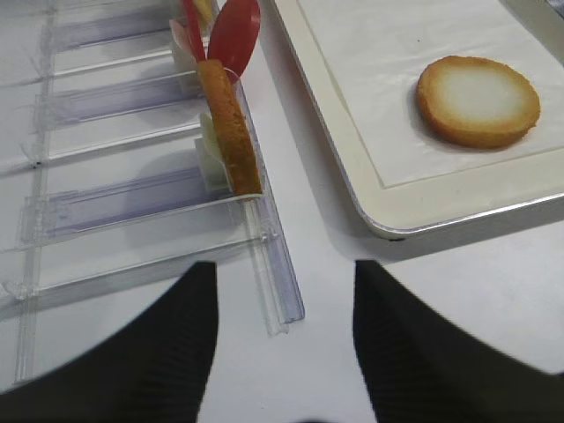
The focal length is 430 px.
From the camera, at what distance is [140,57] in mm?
433

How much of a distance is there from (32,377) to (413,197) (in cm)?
28.2

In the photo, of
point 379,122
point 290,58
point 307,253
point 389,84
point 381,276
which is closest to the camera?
point 381,276

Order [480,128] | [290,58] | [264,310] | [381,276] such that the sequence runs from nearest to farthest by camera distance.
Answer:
[381,276]
[264,310]
[480,128]
[290,58]

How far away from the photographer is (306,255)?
30.6 cm

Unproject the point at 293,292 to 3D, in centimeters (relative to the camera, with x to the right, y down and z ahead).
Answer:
(0.7, 6.8, 29.1)

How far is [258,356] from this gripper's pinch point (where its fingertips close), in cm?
16.6

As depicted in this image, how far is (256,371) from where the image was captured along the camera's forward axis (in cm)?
26.4

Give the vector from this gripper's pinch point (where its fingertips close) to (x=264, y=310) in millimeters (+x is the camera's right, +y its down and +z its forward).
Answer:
(-13, 50, 164)

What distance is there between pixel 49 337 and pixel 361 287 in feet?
0.831

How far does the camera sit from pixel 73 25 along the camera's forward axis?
0.465 m

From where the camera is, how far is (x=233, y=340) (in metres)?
0.275

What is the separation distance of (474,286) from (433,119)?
13.7 centimetres

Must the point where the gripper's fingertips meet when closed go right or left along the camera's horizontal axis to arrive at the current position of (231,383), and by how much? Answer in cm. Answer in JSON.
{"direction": "left", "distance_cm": 3.2}

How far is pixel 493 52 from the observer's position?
41.1 cm

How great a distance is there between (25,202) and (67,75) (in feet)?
0.479

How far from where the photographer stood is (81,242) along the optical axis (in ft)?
1.045

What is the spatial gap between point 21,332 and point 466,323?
287 mm

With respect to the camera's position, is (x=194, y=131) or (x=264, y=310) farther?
(x=194, y=131)

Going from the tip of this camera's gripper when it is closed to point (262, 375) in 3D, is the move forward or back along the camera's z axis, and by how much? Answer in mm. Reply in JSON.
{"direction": "forward", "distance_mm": 141}

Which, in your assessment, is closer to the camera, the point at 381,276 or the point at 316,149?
the point at 381,276

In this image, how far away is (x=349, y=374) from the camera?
10.28 inches

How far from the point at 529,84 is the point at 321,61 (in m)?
0.181

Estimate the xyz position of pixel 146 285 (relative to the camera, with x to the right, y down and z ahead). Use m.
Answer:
(-0.094, 0.065, 0.298)

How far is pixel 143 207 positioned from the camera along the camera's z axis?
33.3cm

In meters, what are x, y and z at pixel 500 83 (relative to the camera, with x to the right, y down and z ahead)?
(0.183, -0.091, 0.366)

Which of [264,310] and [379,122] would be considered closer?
[264,310]
